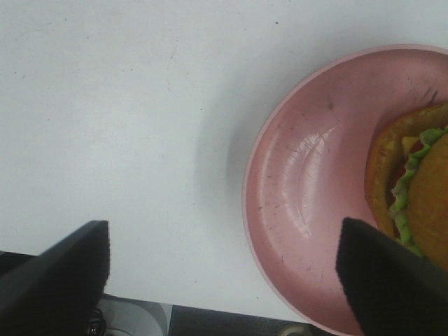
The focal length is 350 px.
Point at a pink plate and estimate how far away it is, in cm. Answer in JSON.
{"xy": [304, 182], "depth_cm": 26.7}
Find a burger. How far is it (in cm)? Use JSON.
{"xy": [407, 169], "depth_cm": 20.4}
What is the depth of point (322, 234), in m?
0.27
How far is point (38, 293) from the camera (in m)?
0.08
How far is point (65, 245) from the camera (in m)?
0.10
